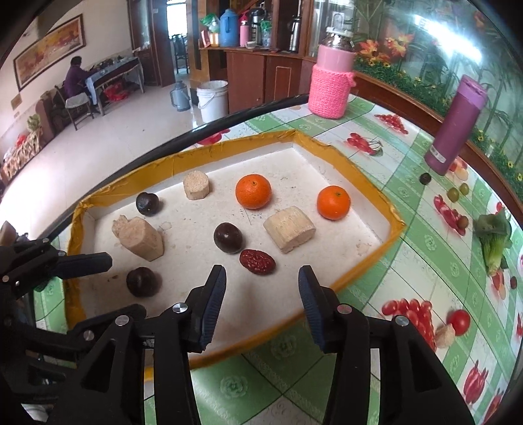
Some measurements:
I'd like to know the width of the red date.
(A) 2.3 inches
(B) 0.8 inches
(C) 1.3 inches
B
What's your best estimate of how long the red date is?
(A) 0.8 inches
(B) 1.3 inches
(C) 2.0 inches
B
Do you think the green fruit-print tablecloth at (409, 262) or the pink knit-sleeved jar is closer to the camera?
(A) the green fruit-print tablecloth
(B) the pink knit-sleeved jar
A
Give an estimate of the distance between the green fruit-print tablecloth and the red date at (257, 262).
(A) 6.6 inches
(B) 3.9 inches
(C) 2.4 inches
A
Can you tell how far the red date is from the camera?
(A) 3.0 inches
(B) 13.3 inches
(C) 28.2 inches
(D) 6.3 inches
D
